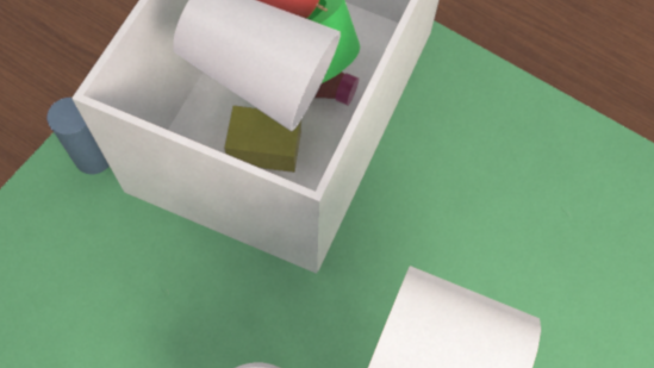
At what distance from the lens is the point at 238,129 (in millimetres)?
712

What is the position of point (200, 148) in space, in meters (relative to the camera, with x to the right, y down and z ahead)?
(-0.092, -0.026, 0.554)

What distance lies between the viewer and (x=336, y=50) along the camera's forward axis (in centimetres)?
64.7

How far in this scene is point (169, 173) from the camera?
62.2 cm

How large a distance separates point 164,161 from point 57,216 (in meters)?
0.171

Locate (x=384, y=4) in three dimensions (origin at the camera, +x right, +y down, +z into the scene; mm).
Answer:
(61, -190, 794)

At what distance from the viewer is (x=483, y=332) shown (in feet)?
1.288

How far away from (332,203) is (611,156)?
1.068ft

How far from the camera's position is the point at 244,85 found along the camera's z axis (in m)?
0.571

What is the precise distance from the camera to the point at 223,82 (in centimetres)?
58.6

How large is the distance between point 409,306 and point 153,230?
373mm

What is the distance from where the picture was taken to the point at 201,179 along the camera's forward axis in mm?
602

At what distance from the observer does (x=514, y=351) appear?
1.274ft

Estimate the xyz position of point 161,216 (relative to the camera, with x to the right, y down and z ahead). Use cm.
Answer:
(-15.6, 3.1, 71.4)

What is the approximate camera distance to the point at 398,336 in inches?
15.47
